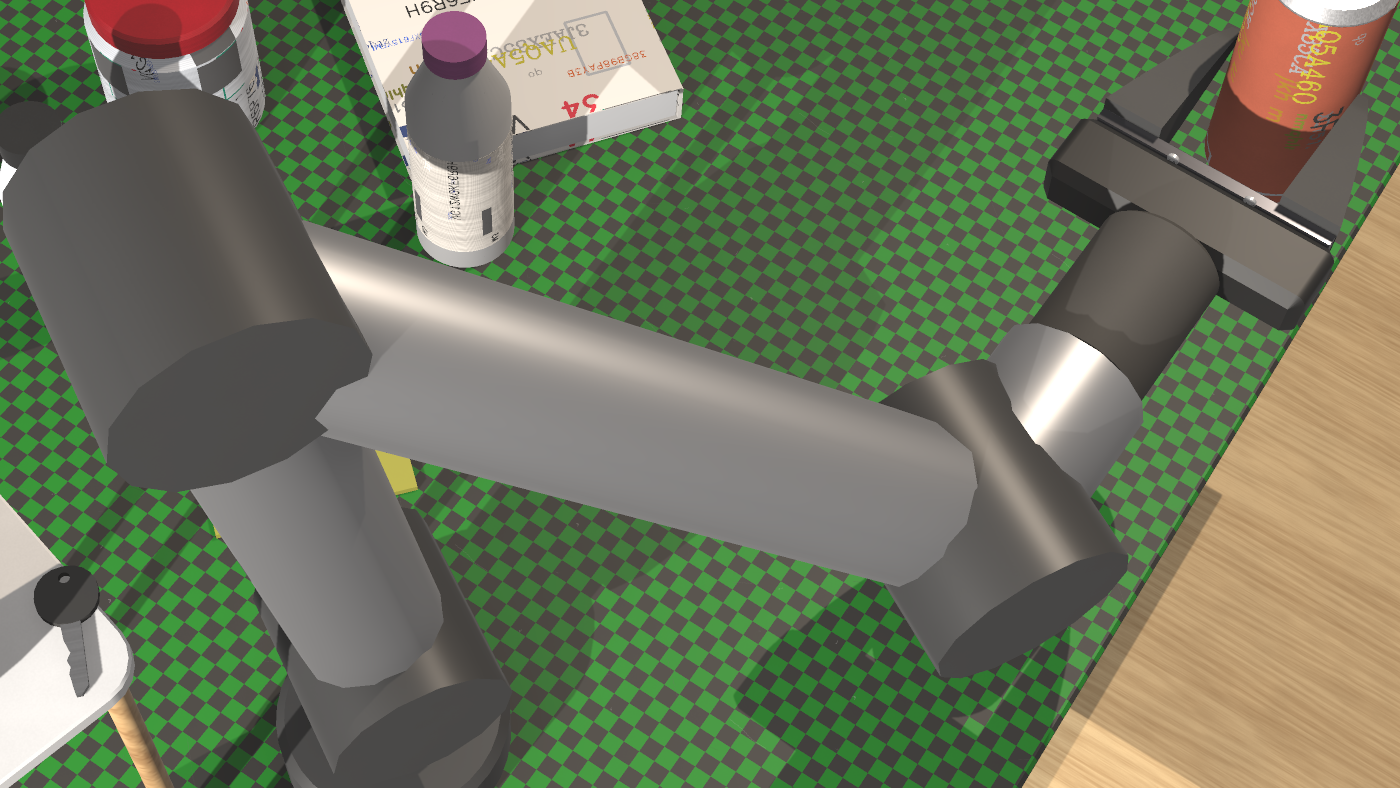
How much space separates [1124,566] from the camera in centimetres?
77.9

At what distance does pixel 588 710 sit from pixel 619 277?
23.9 cm

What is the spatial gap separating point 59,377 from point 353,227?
0.550 ft

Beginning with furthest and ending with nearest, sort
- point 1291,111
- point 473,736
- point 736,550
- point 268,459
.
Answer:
point 736,550 > point 473,736 > point 1291,111 > point 268,459

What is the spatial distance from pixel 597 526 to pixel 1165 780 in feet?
2.67

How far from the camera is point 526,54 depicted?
3.823ft

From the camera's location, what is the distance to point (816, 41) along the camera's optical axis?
1.22 meters

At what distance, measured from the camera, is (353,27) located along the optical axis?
1.20m

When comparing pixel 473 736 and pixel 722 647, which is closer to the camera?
pixel 473 736

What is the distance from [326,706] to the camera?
34.26 inches

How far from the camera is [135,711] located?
77.8 centimetres

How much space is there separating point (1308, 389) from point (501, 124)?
3.515ft

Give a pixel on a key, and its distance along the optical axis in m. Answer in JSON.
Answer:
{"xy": [69, 613], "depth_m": 0.743}

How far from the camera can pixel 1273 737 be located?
68.46 inches

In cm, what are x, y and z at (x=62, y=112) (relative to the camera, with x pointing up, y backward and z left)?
(15.0, -116.2, 34.1)

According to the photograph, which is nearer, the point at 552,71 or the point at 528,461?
the point at 528,461

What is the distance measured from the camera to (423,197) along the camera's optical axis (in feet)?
3.56

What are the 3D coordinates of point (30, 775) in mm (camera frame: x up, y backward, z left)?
(-172, -983, 303)
